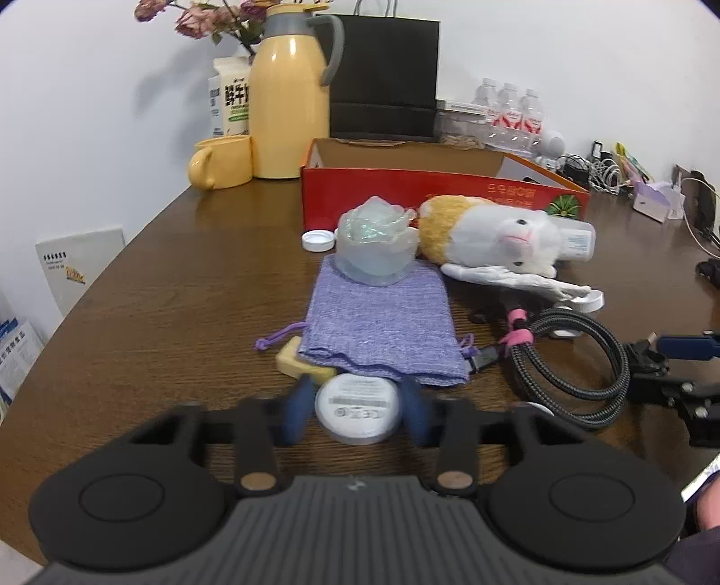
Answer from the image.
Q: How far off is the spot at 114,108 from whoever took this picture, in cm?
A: 59 cm
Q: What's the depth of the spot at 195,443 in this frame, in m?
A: 0.07 m
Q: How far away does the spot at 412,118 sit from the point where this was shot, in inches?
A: 24 in
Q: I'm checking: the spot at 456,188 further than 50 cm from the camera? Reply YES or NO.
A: NO
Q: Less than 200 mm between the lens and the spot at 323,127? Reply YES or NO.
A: NO
